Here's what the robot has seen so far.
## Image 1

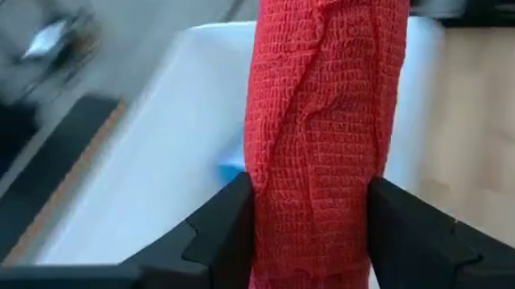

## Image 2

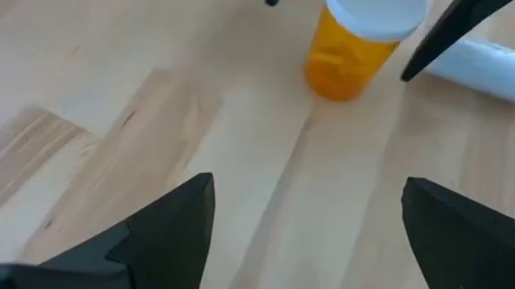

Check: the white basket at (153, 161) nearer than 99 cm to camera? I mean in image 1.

Yep

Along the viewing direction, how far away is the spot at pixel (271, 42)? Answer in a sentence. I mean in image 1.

It's about 9.6 cm away.

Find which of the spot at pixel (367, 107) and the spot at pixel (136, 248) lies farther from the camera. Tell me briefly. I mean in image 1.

Looks like the spot at pixel (136, 248).

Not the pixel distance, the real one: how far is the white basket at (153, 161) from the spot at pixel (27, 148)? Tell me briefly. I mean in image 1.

About 235.3 cm.

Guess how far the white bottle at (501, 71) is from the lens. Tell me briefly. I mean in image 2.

Roughly 20.0 cm.

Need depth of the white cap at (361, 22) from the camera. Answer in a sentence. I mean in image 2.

The depth is 14.4 cm.

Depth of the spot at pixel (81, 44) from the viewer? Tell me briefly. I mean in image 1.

Looks like 298.7 cm.

